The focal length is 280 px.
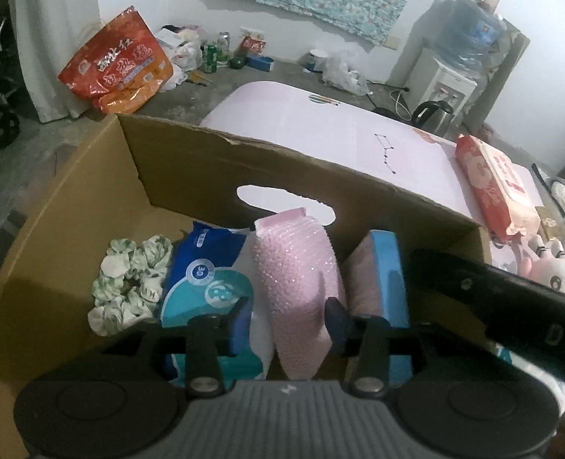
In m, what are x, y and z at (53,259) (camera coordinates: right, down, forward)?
(-0.148, 0.018, 0.136)

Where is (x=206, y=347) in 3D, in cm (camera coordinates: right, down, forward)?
(-2.3, 3.5, 7.6)

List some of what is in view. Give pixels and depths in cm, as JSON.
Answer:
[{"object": "wipes", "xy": [206, 282], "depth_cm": 17.6}, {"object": "pink mitt", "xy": [297, 286], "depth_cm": 14.2}, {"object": "box", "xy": [79, 215], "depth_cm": 15.7}, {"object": "blue pack", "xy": [385, 278], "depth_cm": 16.4}]

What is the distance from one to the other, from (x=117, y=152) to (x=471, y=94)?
1659 mm

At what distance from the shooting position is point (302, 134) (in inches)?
14.24

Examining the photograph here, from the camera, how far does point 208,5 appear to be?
113.5 cm

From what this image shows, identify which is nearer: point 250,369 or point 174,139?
point 250,369

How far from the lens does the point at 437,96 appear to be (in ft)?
3.847

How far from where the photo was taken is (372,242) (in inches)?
7.12

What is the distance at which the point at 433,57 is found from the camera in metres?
1.062

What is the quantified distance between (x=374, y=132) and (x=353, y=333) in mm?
369

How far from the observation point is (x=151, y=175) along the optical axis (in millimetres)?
219

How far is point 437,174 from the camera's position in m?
0.367

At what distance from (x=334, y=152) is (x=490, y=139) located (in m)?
1.651

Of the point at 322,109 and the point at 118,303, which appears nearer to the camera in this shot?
the point at 118,303

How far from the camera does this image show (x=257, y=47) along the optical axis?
132.9 cm

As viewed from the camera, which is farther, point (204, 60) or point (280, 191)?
point (204, 60)

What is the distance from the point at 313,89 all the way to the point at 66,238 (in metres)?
1.354
